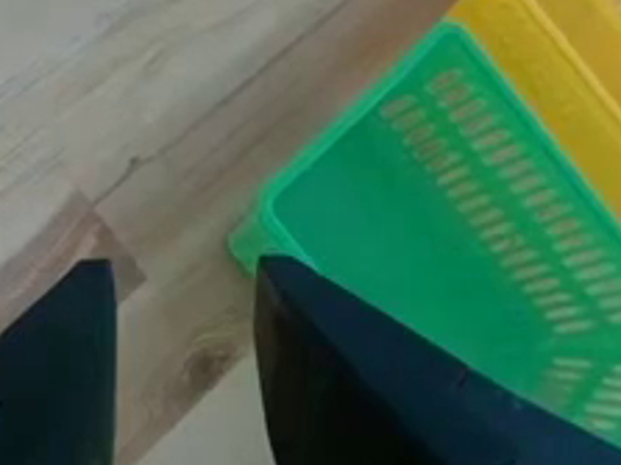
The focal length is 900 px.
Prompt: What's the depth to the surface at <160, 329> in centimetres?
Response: 31.9 cm.

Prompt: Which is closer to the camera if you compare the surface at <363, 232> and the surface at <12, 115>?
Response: The surface at <12, 115>.

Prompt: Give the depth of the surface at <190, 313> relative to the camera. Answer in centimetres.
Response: 32.6 cm.

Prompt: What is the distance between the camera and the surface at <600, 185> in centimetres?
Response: 39.8 cm.

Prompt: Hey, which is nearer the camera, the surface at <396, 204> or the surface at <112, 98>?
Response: The surface at <112, 98>.

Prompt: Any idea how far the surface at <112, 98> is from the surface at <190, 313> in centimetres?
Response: 8.3 cm.

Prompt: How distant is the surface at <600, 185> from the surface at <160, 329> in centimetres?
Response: 19.2 cm.

